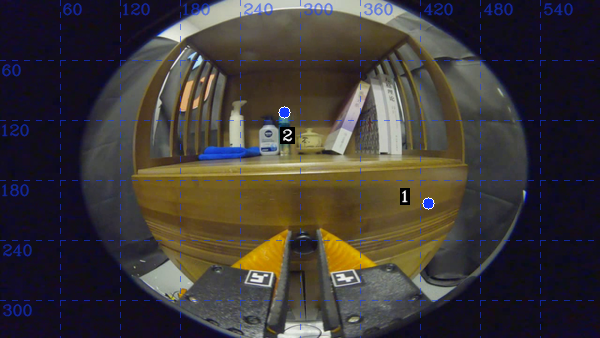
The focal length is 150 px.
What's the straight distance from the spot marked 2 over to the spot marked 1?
489 mm.
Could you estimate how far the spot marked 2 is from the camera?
475 mm.
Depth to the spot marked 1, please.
146 mm.
